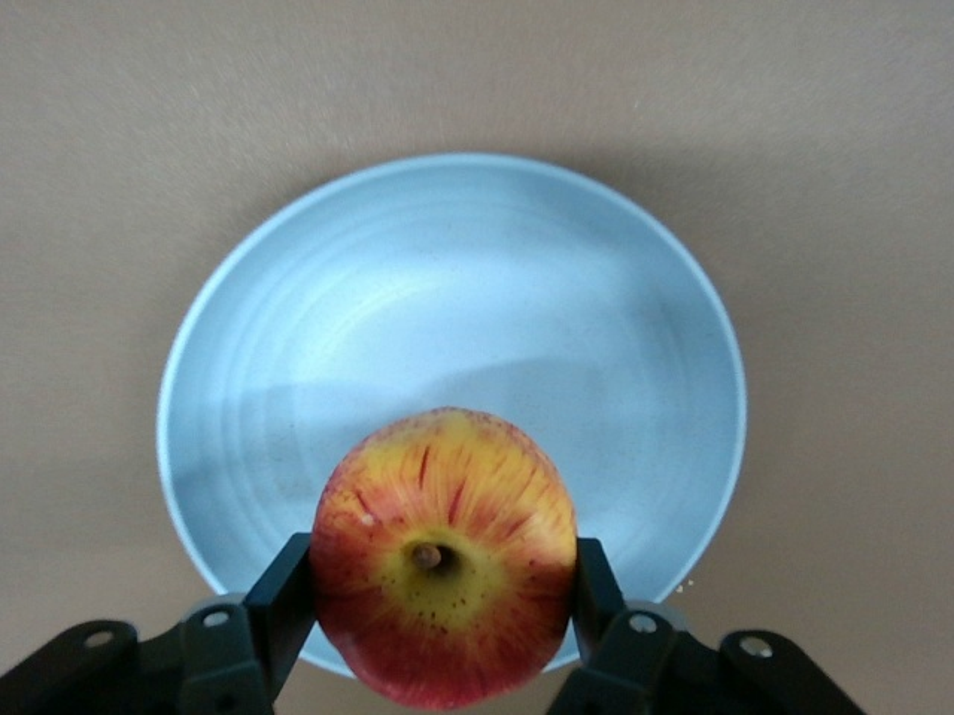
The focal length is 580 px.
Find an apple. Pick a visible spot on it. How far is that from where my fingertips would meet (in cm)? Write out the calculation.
Where the fingertips would meet: at (445, 582), depth ≈ 16.4 cm
Apple: at (441, 557), depth ≈ 13.5 cm
Ahead = object depth − fingertip depth = 13.5 − 16.4 = -2.9 cm
Right of the fingertips ≈ 0.1 cm
Down from the fingertips ≈ -1.7 cm
Straight-line distance = √(ahead² + right² + down²) = √((-2.9)² + 0.1² + (-1.7)²) = 3.4 cm
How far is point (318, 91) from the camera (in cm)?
18.2
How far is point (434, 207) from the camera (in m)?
0.184
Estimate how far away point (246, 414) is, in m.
0.201
